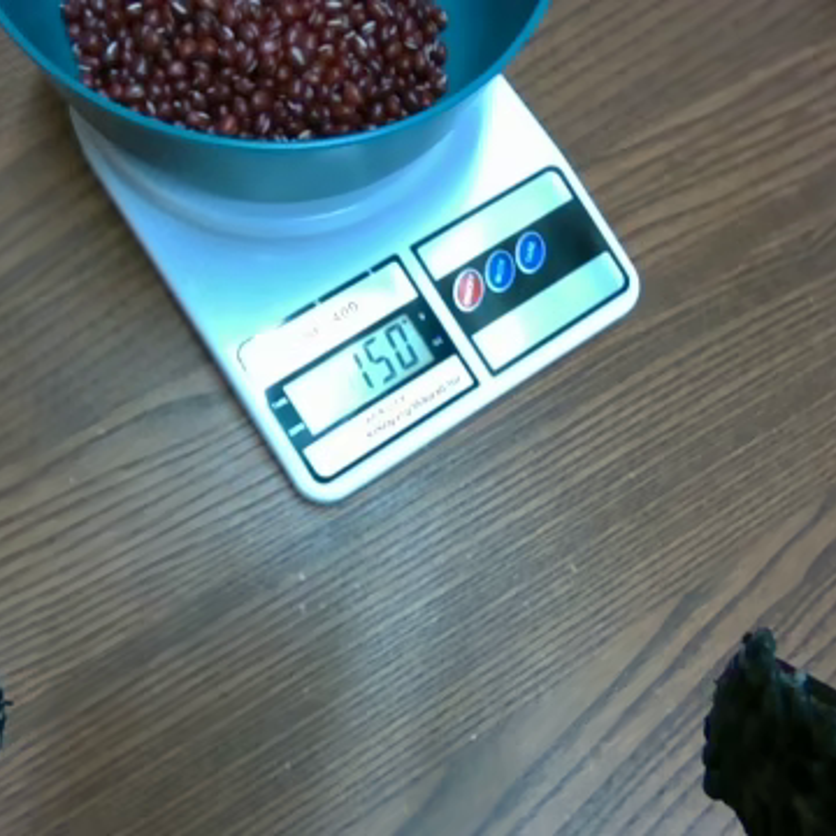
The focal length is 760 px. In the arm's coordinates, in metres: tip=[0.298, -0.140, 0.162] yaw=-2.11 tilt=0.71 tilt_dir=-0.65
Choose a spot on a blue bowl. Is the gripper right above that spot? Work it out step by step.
Blue bowl: pixel (251, 170)
Going straight down, the gripper lands at: (319, 640)
Offset right in the image ≈ -0.025 m
Offset up in the image ≈ 0.125 m
Image right, in the arm's axes = (cos(yaw), sin(yaw)) = (cos(-2.11), sin(-2.11)) = (-0.513, -0.858)
Image up, in the arm's axes = (-sin(yaw), cos(yaw)) = (0.858, -0.513)
Move = offset right × image right + offset up × image up = -0.025 × (-0.513, -0.858) + 0.125 × (0.858, -0.513) = (0.120, -0.043) m
New position = tip + move = (0.298, -0.140) + (0.120, -0.043) = (0.418, -0.183) m
Distance to move = √(0.120² + (-0.043)²) = 0.127 m
Lined up (within 0.02 m)? 0.127 ≥ 0.02, so no
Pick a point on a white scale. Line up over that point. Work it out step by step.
White scale: pixel (384, 300)
Going straight down, the gripper lands at: (319, 640)
Offset right in the image ≈ 0.019 m
Offset up in the image ≈ 0.116 m
Image right, in the arm's axes = (cos(yaw), sin(yaw)) = (cos(-2.11), sin(-2.11)) = (-0.513, -0.858)
Image up, in the arm's axes = (-sin(yaw), cos(yaw)) = (0.858, -0.513)
Move = offset right × image right + offset up × image up = 0.019 × (-0.513, -0.858) + 0.116 × (0.858, -0.513) = (0.090, -0.076) m
New position = tip + move = (0.298, -0.140) + (0.090, -0.076) = (0.388, -0.216) m
Distance to move = √(0.090² + (-0.076)²) = 0.118 m
Already lined up (within 0.02 m)? 0.118 ≥ 0.02, so no
